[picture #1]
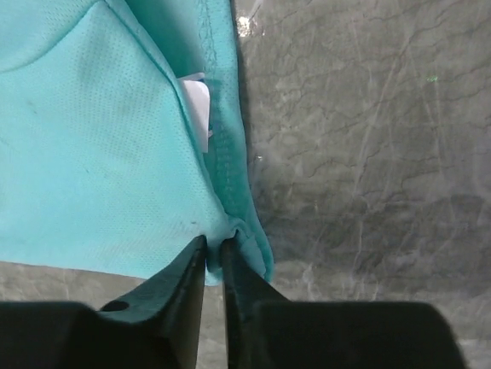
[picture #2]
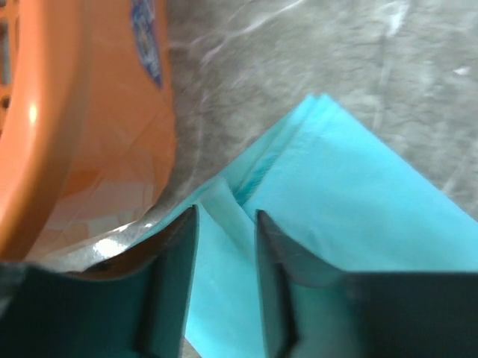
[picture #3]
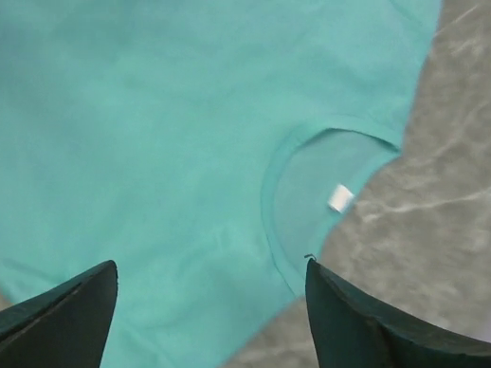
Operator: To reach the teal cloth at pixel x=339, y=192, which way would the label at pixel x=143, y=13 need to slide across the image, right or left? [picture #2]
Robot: right
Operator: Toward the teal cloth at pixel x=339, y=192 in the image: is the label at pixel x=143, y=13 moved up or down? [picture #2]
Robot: down
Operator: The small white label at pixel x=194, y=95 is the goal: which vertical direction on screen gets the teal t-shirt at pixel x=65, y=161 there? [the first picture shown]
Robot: up
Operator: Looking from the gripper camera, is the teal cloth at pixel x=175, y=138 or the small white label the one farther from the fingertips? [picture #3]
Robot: the small white label
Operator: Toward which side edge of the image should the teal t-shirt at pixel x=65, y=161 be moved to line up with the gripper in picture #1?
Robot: right
